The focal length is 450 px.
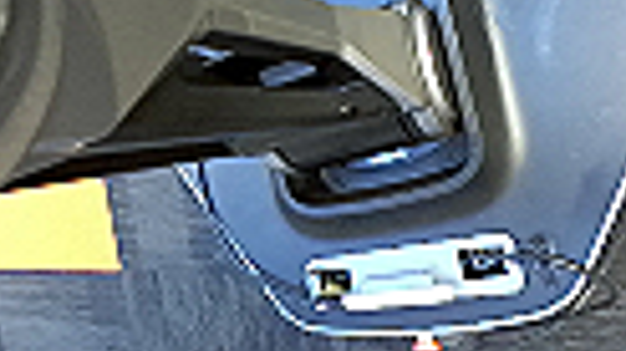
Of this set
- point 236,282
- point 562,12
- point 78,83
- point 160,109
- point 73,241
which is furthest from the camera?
point 73,241

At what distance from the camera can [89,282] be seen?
1190 mm

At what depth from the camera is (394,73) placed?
32.0cm

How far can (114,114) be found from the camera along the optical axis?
0.460ft

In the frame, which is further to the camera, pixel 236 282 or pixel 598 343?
pixel 236 282

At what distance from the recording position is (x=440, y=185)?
0.402 metres

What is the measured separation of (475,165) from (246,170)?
0.883 feet

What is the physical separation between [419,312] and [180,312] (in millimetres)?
766

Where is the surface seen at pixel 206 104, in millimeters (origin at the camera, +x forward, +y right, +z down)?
(185, -43, -29)

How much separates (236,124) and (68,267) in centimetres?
125.3

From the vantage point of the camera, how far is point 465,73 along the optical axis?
1.263 ft

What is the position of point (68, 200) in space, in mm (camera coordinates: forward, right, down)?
(1203, -633, 67)

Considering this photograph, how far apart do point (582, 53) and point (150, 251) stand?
38.11 inches

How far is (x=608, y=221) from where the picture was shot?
35.2 centimetres

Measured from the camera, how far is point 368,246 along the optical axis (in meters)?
0.460

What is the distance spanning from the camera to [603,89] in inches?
13.78

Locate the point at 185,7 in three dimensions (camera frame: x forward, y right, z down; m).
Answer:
(0.175, -0.048, -0.064)

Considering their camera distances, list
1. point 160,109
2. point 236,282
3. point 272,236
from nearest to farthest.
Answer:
point 160,109 → point 272,236 → point 236,282

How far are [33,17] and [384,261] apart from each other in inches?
15.64

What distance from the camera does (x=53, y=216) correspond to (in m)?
1.241

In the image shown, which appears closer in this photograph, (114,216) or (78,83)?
(78,83)

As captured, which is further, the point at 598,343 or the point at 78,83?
the point at 598,343

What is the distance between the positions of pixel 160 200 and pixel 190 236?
0.354ft
